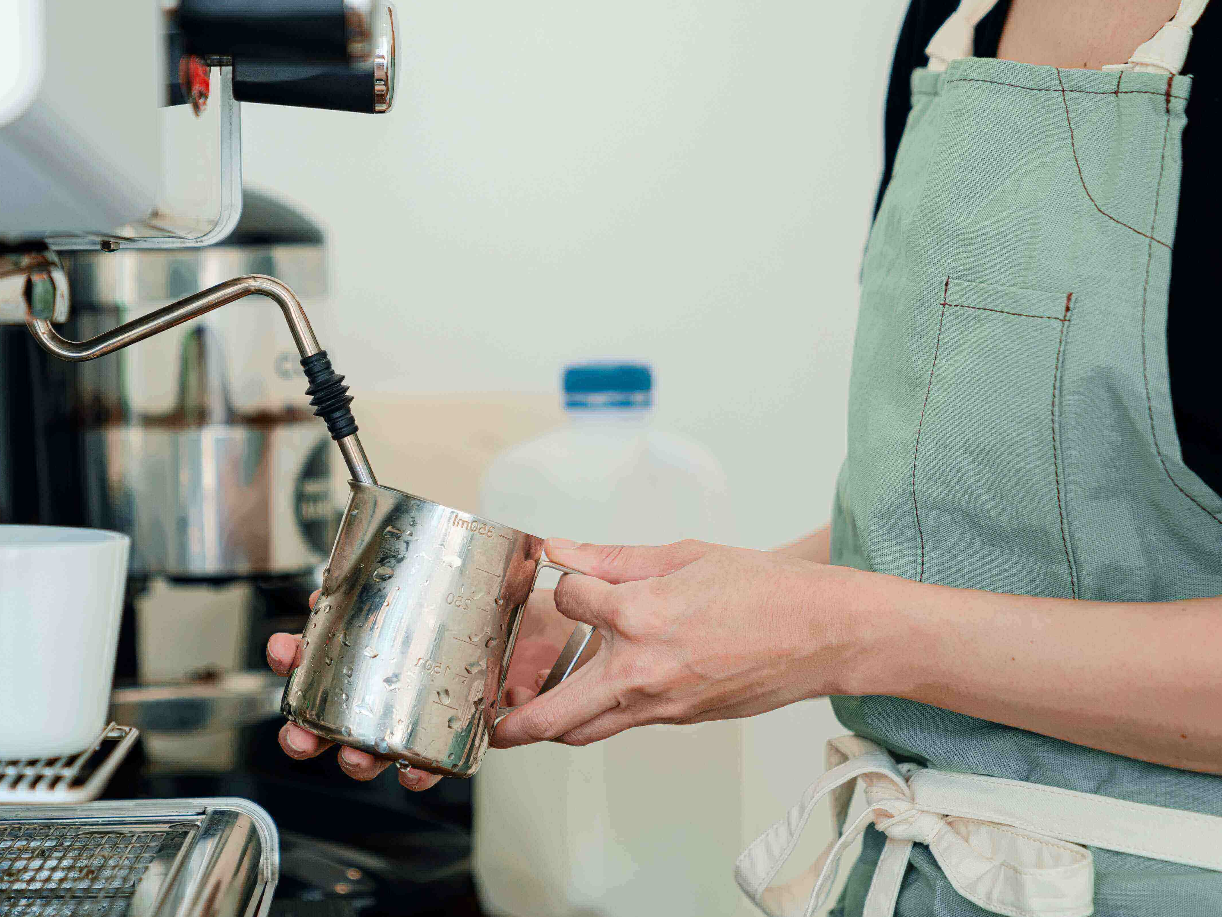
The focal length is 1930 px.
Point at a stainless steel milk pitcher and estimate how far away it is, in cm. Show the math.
Pixel: (418, 633)
Opposite edges: (370, 752), (462, 510)
Size in pixels = √((462 - 370)² + (752 - 510)²) = 259 px
Actual size ≈ 10.3 cm
Distance = focal length × actual size / size in pixels = 1930 × 10.3 / 259 = 76.8 cm
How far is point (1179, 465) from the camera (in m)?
0.831
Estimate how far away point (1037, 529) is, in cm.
87.9
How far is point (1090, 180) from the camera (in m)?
0.884
